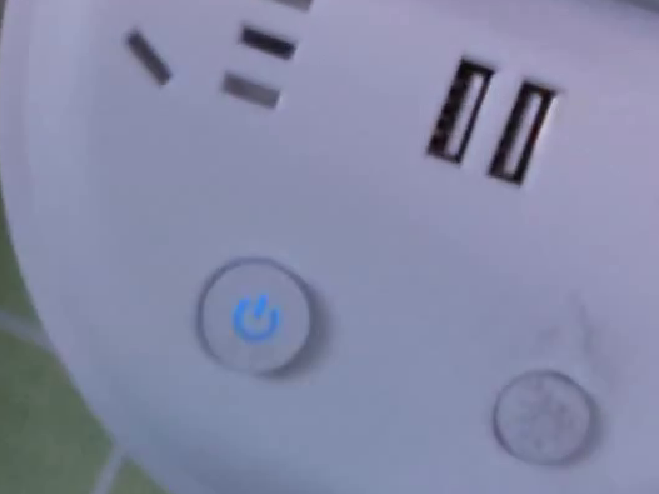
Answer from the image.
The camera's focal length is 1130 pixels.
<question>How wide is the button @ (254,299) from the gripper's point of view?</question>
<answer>0.6 in.</answer>
